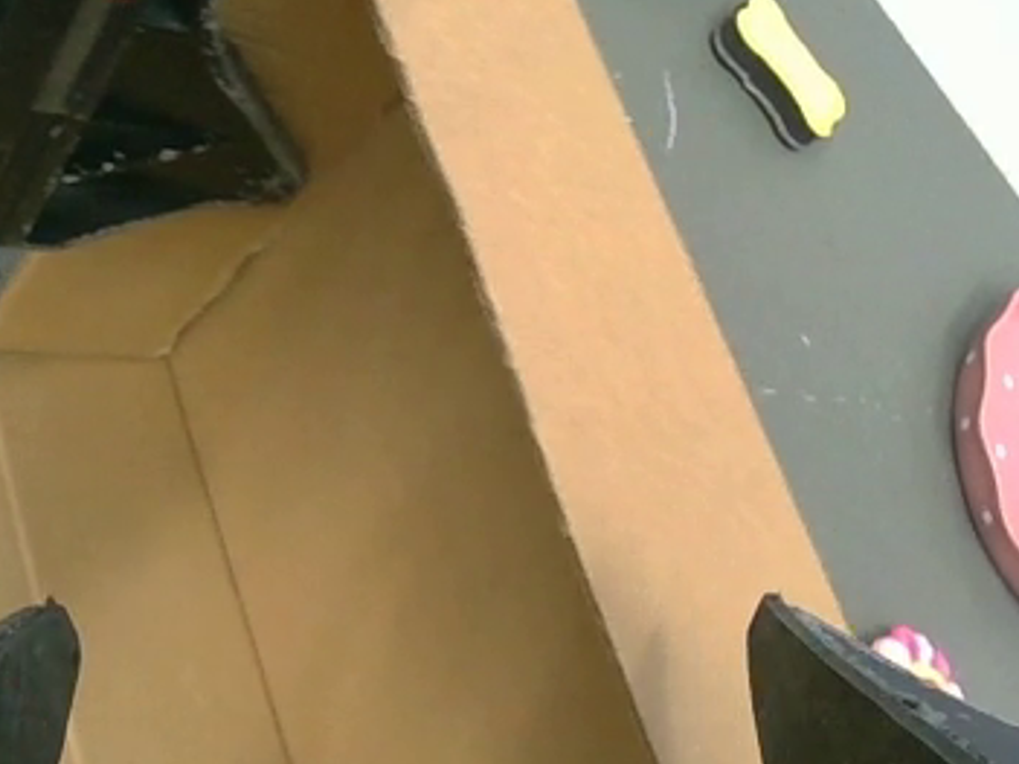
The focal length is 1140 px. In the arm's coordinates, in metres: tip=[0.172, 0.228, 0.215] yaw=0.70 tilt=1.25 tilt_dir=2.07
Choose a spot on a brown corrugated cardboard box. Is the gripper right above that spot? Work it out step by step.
Brown corrugated cardboard box: pixel (390, 477)
Spot straight below the gripper: (52, 739)
Error right in the image ≈ 0.059 m
Error up in the image ≈ 0.062 m
Image right, in the arm's axes = (cos(yaw), sin(yaw)) = (cos(0.70), sin(0.70)) = (0.765, 0.644)
Image up, in the arm's axes = (-sin(yaw), cos(yaw)) = (-0.644, 0.765)
Move = error right × image right + error up × image up = 0.059 × (0.765, 0.644) + 0.062 × (-0.644, 0.765) = (0.005, 0.085) m
Target = tip + move = (0.172, 0.228) + (0.005, 0.085) = (0.177, 0.313) m
Distance to move = √(0.005² + 0.085²) = 0.085 m
Lined up (within 0.02 m)? 0.085 ≥ 0.02, so no
